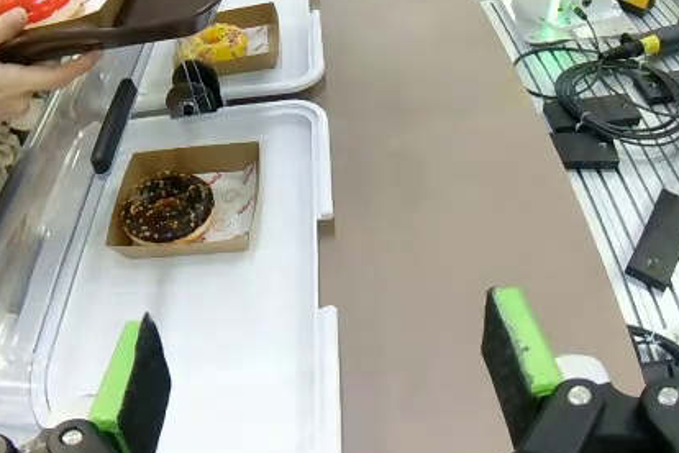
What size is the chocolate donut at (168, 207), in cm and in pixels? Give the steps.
Physical span ≈ 9.1 cm
Opposite edges: (123, 207), (212, 207)
Apparent span = 212 - 123 = 89 px
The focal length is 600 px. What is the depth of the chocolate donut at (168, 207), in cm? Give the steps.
Distance from the camera = focal length * physical span / apparent span = 600 * 9.1 / 89 = 61.3 cm
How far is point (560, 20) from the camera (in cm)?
96.8
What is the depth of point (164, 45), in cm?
82.7
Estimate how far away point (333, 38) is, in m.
0.81
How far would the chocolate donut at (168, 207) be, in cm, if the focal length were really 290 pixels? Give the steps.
Distance from the camera = focal length * physical span / apparent span = 290 * 9.1 / 89 = 29.7 cm
